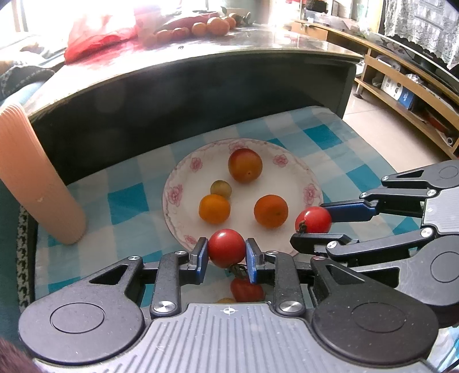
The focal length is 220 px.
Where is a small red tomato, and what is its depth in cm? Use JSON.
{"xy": [227, 245], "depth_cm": 13.9}
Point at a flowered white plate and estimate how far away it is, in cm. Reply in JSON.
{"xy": [286, 176], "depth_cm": 27.3}
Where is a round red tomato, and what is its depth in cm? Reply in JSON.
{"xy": [244, 291], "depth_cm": 18.0}
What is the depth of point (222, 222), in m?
0.24
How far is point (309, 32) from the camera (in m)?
1.22
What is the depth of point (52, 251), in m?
0.21
